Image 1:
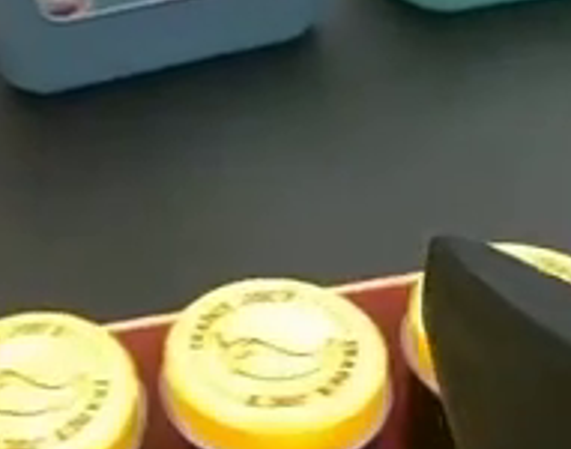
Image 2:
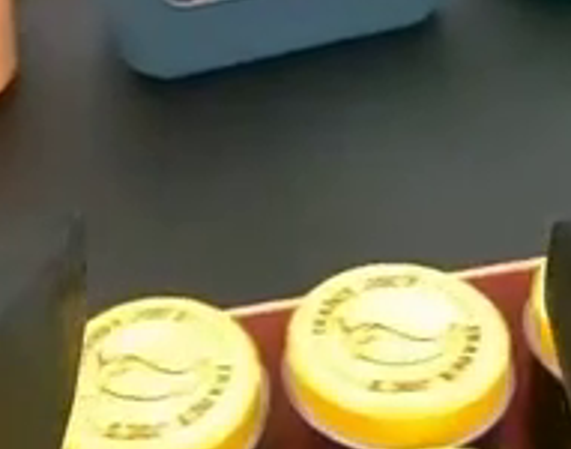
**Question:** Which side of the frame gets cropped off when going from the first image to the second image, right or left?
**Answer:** Right.

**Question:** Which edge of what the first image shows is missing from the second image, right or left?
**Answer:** Right.

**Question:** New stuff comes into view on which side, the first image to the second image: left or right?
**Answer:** Left.

